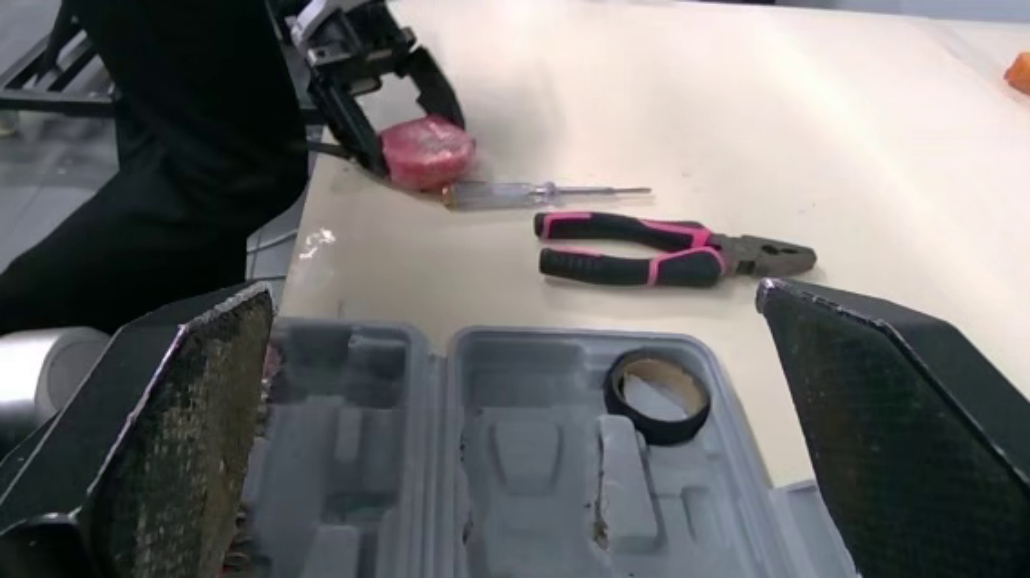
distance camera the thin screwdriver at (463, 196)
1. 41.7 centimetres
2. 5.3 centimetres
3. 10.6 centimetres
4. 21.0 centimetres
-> 1. 41.7 centimetres
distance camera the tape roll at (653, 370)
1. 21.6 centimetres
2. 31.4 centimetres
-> 2. 31.4 centimetres
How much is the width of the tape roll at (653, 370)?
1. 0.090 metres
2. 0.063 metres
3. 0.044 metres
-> 3. 0.044 metres
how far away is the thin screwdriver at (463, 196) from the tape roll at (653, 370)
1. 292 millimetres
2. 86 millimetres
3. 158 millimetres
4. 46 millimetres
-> 3. 158 millimetres
